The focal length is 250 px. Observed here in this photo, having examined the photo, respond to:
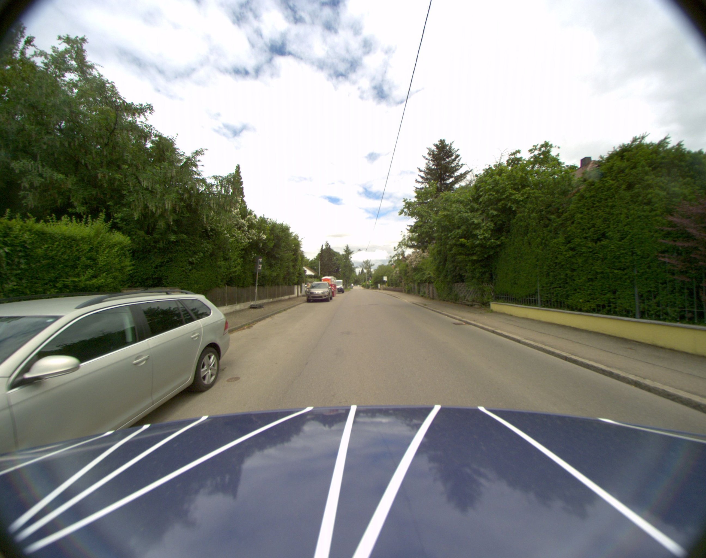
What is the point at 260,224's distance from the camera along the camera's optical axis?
554 inches

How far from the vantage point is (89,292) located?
213 inches

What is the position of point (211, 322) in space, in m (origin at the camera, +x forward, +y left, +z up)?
(4.12, 2.37, -0.68)

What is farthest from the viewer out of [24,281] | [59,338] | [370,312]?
[370,312]

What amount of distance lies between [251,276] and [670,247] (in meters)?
14.7

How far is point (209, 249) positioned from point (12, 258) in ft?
16.8

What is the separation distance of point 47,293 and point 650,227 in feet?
39.3

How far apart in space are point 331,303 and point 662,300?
16.0 m

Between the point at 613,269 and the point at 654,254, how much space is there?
0.83m

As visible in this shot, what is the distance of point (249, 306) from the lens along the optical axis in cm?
1368

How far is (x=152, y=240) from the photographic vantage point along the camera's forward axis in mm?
8619

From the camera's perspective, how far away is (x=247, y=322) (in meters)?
9.81

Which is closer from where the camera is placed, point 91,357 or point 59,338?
point 59,338

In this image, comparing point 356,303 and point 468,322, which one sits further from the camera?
point 356,303

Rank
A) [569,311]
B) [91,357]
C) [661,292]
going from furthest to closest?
[569,311] → [661,292] → [91,357]

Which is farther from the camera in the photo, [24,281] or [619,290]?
[619,290]

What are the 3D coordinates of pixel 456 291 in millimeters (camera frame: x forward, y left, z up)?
(14652, -6027, -571)

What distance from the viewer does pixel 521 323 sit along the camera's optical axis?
849 centimetres

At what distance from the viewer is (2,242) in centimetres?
412

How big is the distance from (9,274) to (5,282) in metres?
0.14

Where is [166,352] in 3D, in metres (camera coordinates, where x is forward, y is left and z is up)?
(2.94, 2.22, -0.84)

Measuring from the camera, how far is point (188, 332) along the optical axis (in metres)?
3.49

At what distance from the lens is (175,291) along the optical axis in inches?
322
